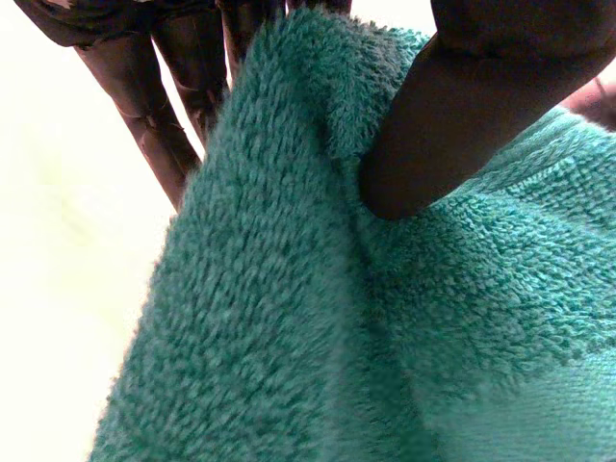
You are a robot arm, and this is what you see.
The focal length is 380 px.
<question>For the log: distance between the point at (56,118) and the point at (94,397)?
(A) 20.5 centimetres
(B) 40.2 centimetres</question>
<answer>(B)</answer>
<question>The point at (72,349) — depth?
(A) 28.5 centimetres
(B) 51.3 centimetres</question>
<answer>(B)</answer>
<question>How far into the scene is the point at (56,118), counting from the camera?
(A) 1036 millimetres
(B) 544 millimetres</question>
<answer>(B)</answer>
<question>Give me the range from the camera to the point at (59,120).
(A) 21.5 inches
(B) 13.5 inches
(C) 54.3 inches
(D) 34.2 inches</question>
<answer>(A)</answer>
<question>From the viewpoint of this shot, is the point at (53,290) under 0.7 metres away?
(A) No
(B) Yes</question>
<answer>(B)</answer>
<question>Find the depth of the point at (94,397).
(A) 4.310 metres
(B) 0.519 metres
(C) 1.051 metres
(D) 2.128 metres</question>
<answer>(B)</answer>
